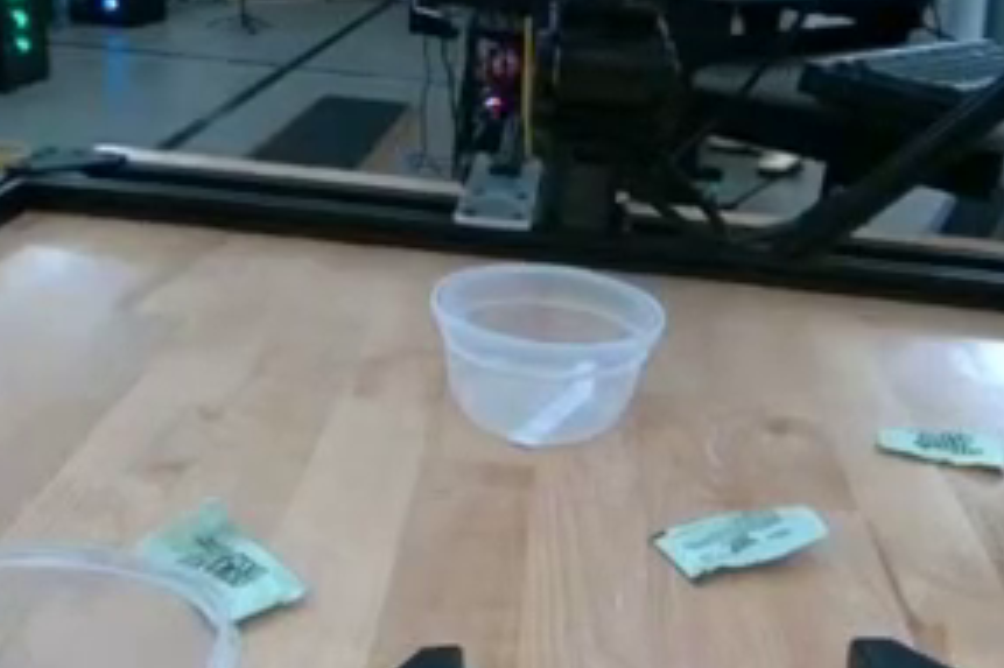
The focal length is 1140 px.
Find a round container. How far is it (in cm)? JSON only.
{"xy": [561, 379], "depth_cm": 50.1}
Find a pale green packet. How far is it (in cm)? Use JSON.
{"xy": [732, 540], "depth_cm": 45.1}
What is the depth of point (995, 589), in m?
0.444
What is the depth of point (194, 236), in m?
0.726
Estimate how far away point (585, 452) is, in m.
0.511
